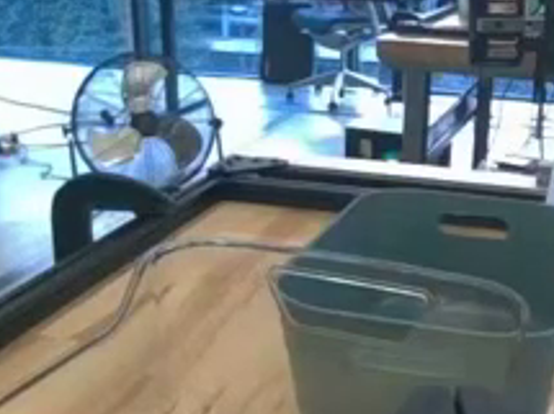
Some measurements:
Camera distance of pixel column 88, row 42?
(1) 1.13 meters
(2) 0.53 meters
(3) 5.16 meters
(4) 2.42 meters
(3) 5.16 meters
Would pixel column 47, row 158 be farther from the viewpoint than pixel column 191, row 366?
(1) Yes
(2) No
(1) Yes
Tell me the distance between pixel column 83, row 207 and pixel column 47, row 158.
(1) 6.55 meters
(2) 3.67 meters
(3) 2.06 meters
(2) 3.67 meters
